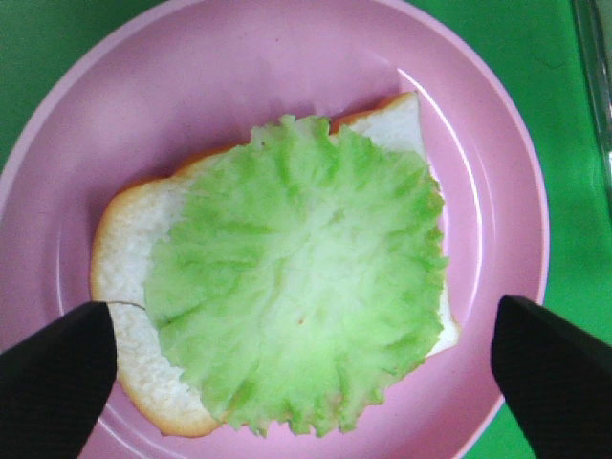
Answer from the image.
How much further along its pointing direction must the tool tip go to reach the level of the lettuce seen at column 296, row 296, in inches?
1.9
